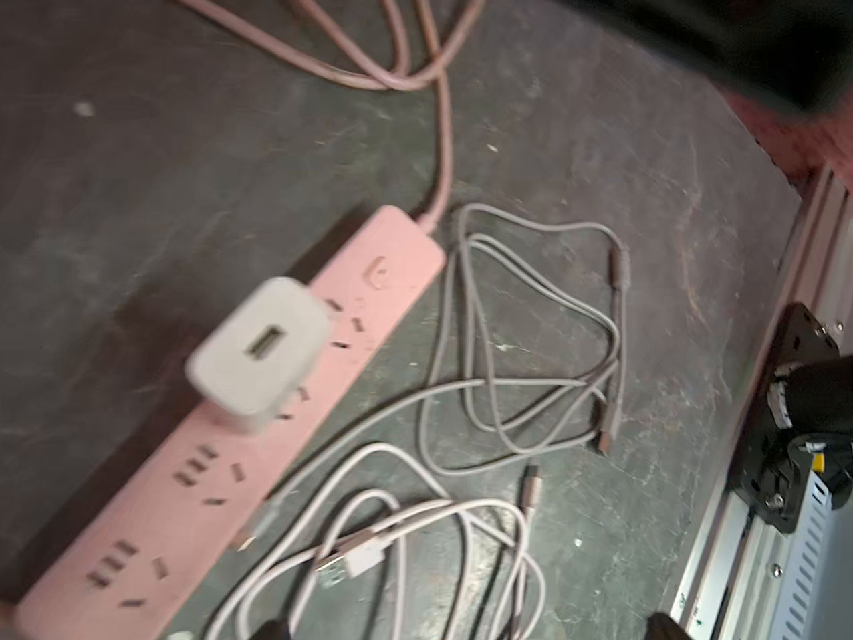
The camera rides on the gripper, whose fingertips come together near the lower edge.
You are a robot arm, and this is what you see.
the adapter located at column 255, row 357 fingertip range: 10.7 cm
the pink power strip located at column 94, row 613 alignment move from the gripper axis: left 13.7 cm; down 5.8 cm
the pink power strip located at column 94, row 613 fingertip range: 15.7 cm
